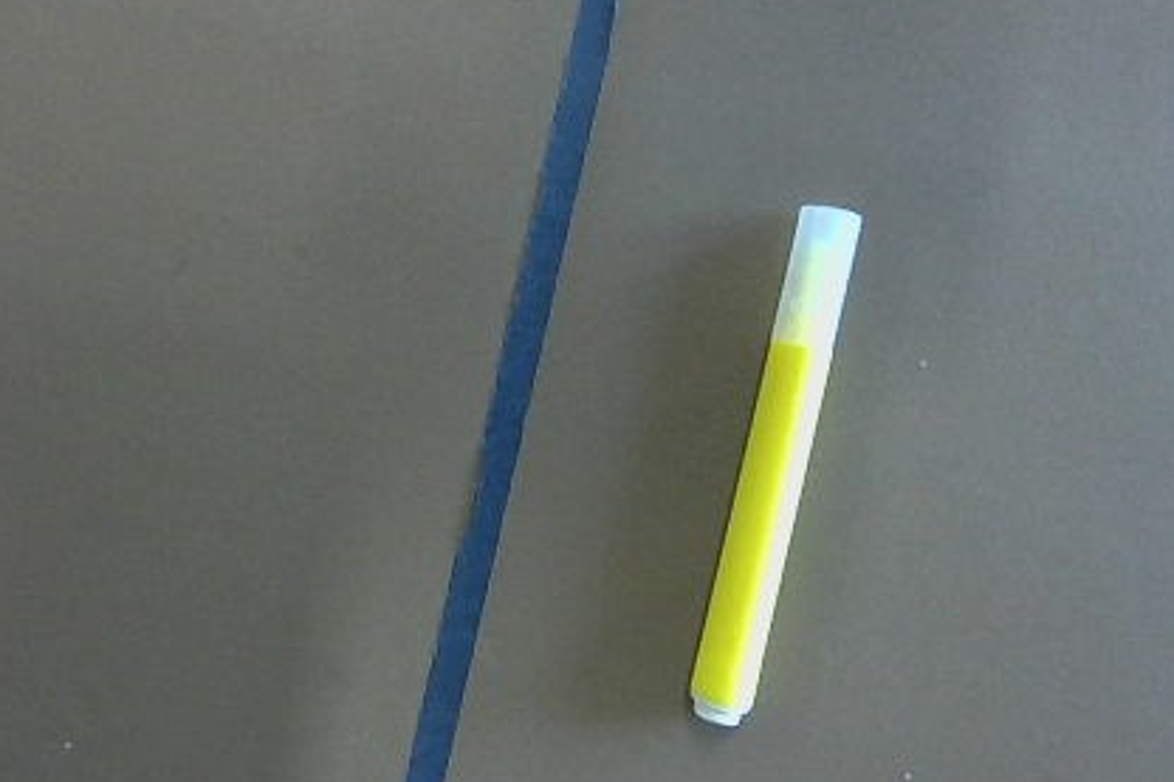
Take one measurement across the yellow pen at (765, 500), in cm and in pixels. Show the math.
Actual span ≈ 13.2 cm
Endpoints: (716, 720), (831, 208)
Span in the image = √((831 - 716)² + (720 - 208)²) = 525 px
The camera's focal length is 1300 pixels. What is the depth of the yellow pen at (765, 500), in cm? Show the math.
Depth = focal length × actual span / span in the image = 1300 × 13.2 / 525 = 32.7 cm
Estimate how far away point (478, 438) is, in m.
0.34
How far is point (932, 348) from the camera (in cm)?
33.7
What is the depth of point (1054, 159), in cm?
33.6
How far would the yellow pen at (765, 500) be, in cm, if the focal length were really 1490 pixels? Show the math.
Depth = focal length × actual span / span in the image = 1490 × 13.2 / 525 = 37.5 cm
